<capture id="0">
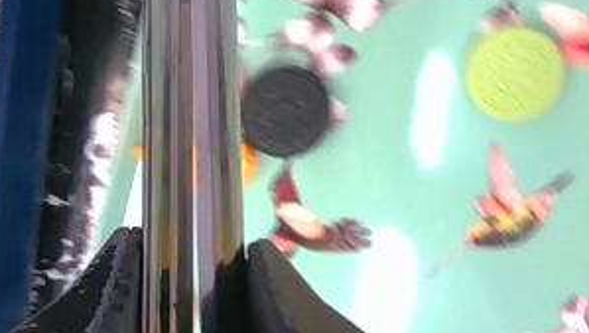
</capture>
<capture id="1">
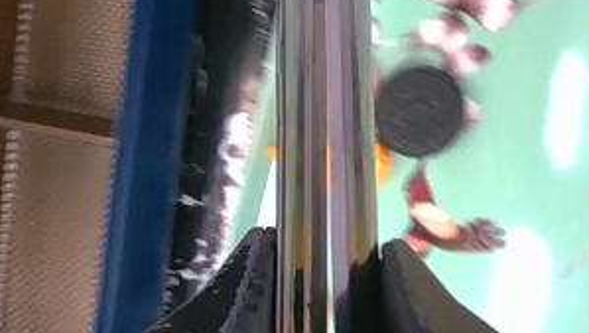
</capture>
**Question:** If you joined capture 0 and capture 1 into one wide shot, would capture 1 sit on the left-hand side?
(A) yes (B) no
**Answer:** (A) yes

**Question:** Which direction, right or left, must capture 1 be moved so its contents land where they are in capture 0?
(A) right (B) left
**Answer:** (B) left

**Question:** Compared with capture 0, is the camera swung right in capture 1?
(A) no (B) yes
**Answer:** (A) no

